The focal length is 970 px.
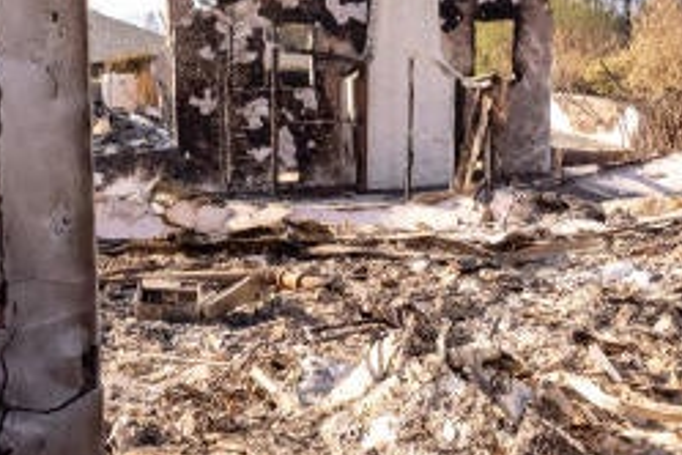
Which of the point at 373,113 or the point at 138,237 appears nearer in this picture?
the point at 138,237

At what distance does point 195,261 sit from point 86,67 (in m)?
7.26

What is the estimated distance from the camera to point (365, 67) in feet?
55.3

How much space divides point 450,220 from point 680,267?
360 cm

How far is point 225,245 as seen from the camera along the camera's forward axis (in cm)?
978

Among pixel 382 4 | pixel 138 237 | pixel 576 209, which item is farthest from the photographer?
pixel 382 4

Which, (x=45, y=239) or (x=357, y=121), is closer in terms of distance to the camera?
(x=45, y=239)

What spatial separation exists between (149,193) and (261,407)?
699cm

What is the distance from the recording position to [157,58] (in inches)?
885

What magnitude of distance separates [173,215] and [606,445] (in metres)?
6.42

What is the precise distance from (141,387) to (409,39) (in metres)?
11.5

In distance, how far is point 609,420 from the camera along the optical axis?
18.2ft

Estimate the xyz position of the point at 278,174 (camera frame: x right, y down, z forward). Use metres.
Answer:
(-1.16, -0.99, 17.52)

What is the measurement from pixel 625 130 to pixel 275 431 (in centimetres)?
1789

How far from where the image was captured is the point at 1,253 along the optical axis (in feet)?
7.67

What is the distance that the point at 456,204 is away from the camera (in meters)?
13.1

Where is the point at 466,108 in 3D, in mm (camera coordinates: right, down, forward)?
(2286, -2211, 17748)

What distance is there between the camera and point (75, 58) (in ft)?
7.61

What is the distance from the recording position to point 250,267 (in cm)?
910

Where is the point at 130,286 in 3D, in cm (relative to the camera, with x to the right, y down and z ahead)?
(-189, 51, 869)

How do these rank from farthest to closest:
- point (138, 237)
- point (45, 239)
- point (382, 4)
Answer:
1. point (382, 4)
2. point (138, 237)
3. point (45, 239)

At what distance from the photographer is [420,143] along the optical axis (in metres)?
16.8
